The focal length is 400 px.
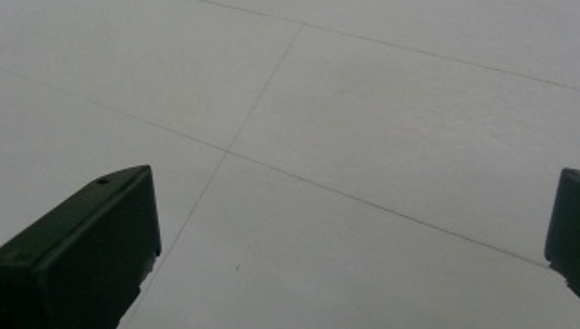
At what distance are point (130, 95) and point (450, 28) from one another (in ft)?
0.62

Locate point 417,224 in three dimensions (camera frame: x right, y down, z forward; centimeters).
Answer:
(5.7, 2.7, 17.3)

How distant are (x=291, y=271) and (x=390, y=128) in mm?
85

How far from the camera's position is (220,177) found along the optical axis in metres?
0.20

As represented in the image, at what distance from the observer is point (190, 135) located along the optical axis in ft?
0.71

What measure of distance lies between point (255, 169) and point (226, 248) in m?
0.04

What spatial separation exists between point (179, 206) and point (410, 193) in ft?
0.37

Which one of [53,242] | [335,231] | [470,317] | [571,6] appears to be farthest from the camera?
[571,6]

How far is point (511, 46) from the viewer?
204mm

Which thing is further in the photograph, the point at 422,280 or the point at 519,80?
the point at 519,80

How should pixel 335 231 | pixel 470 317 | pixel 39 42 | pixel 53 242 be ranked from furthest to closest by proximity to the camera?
pixel 39 42, pixel 335 231, pixel 470 317, pixel 53 242

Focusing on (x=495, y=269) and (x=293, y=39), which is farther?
(x=293, y=39)

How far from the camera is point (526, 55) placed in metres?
0.20

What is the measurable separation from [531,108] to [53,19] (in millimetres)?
305

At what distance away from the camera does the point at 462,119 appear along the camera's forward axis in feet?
0.63

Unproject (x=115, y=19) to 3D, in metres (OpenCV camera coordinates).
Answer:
(-0.116, -0.097, 0.268)

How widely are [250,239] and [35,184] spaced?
0.12m

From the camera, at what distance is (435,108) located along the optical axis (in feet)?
0.65

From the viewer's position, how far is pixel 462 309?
0.508 feet

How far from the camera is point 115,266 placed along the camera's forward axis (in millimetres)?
76

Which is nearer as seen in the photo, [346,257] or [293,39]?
[346,257]

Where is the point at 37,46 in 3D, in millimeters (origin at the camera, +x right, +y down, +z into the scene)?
(-166, -78, 269)

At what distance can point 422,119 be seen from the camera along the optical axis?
0.20m
